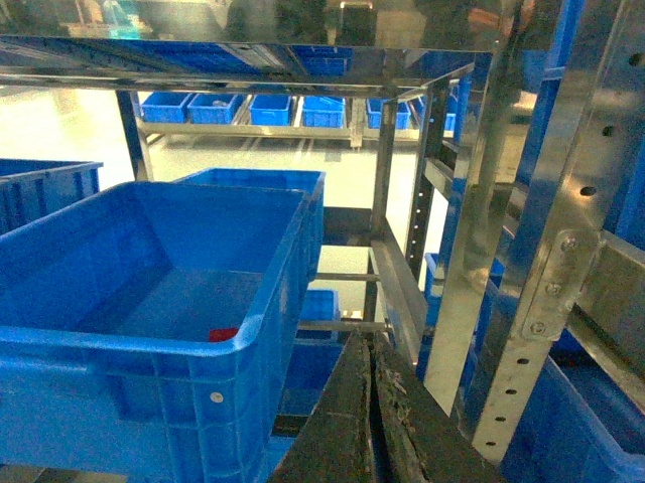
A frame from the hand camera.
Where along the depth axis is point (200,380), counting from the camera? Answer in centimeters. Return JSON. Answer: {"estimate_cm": 29.1}
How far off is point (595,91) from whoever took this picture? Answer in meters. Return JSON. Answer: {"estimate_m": 0.298}
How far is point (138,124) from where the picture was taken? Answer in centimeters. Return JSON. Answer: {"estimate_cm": 103.3}
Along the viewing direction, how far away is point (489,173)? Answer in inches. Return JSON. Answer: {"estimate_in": 11.9}
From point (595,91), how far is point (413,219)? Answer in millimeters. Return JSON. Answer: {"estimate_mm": 768}
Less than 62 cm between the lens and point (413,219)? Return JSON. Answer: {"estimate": false}
